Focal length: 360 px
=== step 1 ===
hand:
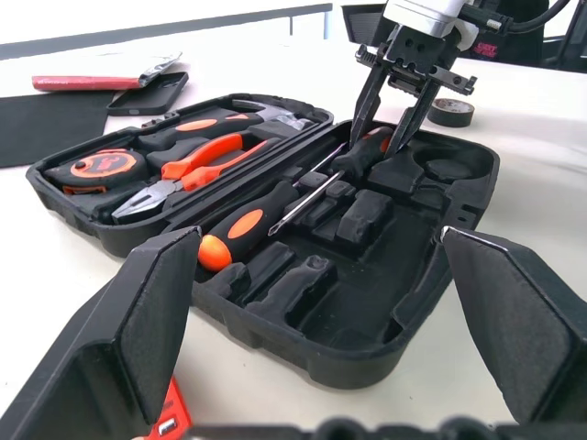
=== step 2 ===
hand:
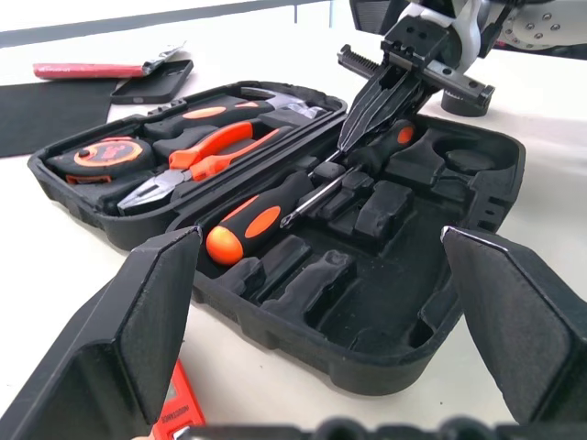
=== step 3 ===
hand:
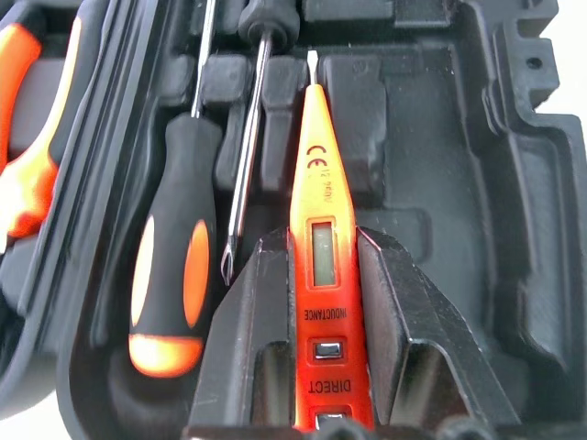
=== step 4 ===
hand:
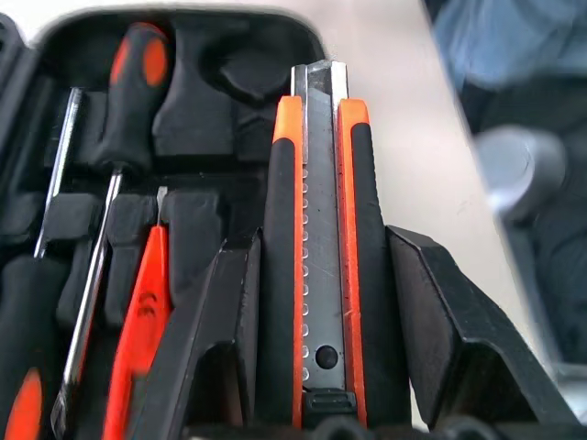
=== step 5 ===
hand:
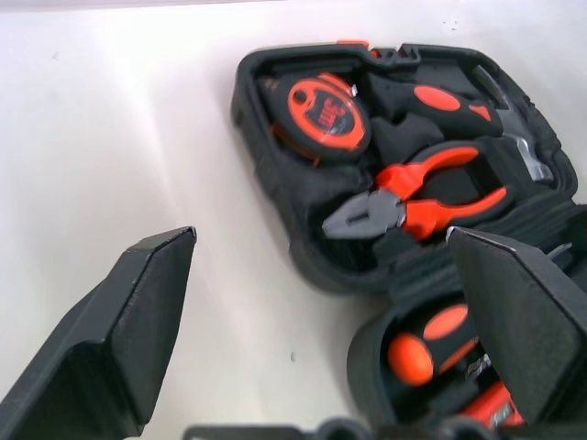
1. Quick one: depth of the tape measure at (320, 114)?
It's 0.193 m away.
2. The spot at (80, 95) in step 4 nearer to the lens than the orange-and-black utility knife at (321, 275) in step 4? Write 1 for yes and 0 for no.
0
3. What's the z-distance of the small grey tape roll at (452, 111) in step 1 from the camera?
The small grey tape roll at (452, 111) in step 1 sits about 0.408 m away.
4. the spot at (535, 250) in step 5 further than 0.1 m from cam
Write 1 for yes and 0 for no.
0
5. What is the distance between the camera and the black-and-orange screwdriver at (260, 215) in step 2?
I'd estimate 0.205 m.
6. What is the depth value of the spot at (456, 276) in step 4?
0.065 m or so.
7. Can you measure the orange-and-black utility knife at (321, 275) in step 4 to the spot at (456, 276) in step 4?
Approximately 0.033 m.
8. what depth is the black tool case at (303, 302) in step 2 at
The black tool case at (303, 302) in step 2 sits about 0.155 m away.
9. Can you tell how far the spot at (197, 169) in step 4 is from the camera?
The depth is 0.159 m.
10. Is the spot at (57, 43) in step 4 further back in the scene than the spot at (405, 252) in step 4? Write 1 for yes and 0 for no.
1
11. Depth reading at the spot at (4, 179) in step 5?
Maybe 0.155 m.
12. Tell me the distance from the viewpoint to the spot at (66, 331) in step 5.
Around 0.060 m.
